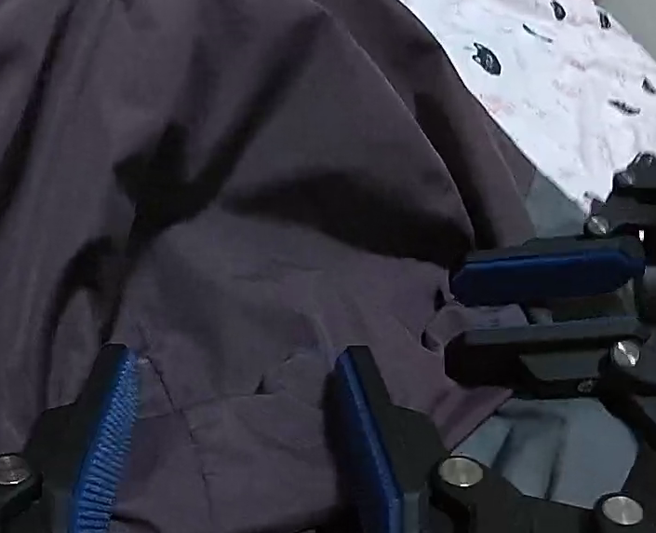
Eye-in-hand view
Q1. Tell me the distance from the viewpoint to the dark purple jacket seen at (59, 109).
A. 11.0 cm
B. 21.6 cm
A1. A.

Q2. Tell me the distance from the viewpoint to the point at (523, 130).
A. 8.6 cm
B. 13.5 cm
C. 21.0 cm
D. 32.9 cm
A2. D.

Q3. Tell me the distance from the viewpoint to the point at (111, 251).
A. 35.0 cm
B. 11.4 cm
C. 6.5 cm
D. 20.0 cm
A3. B.

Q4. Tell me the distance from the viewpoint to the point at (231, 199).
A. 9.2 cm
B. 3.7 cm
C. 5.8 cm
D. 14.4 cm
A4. D.

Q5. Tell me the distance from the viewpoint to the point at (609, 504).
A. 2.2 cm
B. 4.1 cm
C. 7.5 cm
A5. C.

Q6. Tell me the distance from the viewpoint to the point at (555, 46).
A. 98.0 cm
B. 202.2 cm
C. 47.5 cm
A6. C.

